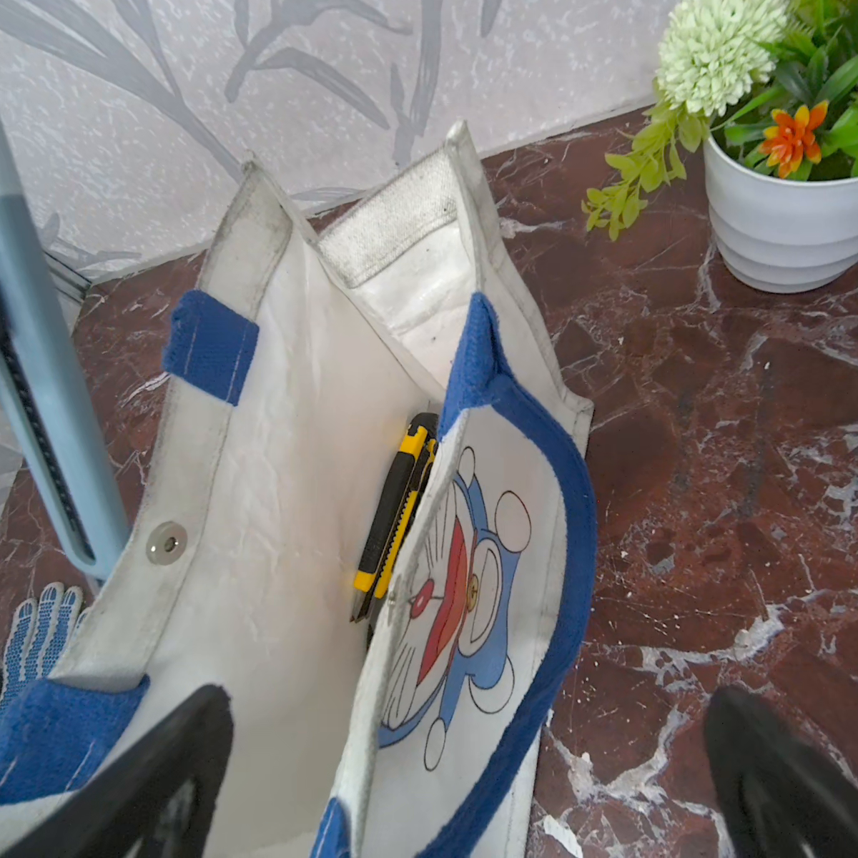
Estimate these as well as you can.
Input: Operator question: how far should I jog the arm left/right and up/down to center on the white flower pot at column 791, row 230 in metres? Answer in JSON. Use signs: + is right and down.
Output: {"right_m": 0.192, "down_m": -0.061}
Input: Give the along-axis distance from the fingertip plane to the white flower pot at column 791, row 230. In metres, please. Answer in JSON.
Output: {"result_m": 0.244}
